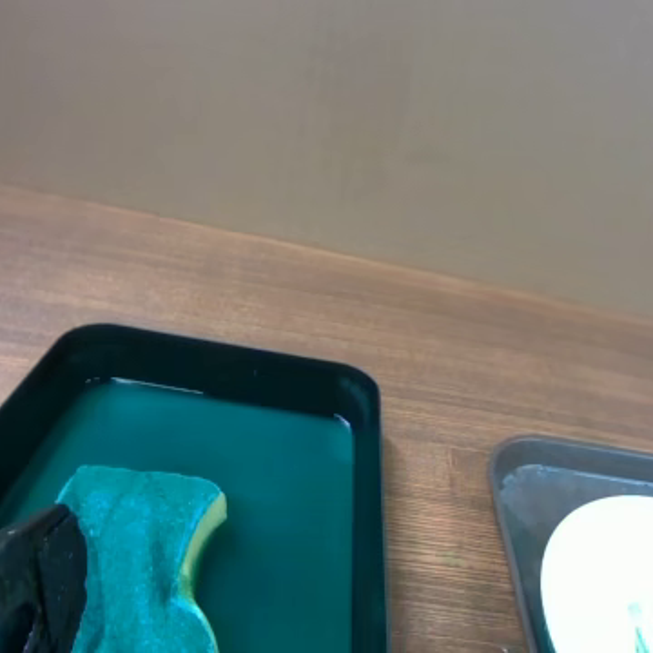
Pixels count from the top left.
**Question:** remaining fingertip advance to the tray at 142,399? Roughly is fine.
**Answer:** 23 centimetres

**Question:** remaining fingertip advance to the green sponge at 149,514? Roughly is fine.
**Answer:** 12 centimetres

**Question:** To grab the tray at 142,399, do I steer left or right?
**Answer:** left

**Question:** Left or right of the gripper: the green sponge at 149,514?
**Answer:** left

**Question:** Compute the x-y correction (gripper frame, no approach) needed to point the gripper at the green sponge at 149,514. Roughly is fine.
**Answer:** left: 10 centimetres, down: 11 centimetres

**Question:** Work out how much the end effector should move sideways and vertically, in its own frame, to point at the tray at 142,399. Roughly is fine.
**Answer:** left: 14 centimetres, down: 12 centimetres

